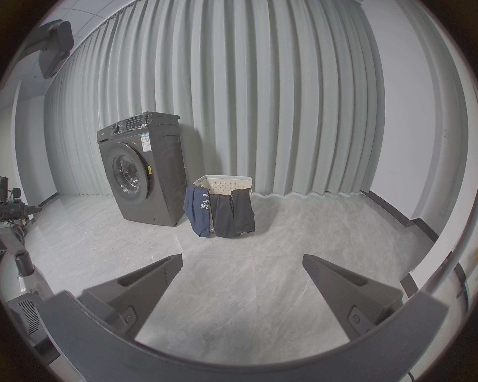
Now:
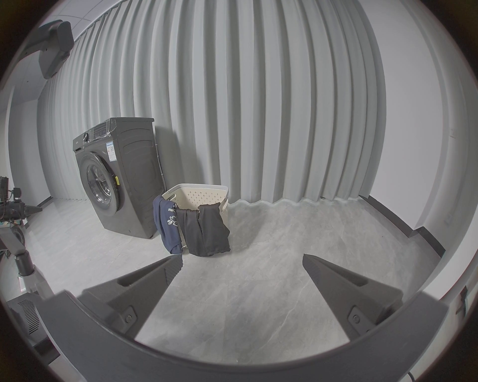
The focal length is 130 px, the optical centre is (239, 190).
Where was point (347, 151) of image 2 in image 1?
[349, 150]
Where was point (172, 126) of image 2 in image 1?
[194, 124]
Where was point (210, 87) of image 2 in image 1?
[231, 90]
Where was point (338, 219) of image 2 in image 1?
[342, 210]
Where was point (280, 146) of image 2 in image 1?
[291, 144]
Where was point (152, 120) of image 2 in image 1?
[178, 117]
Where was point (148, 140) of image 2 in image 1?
[175, 135]
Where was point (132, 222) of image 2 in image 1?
[158, 211]
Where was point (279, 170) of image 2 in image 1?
[290, 165]
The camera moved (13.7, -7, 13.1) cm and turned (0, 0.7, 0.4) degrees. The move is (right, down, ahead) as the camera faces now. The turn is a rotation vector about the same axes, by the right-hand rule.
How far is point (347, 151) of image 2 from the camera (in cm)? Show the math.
In image 1: (349, 150)
Lens distortion: too large to triangulate
Depth ≈ 102.0 cm
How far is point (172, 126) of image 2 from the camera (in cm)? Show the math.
In image 1: (194, 124)
Lens distortion: too large to triangulate
Depth ≈ 100.0 cm
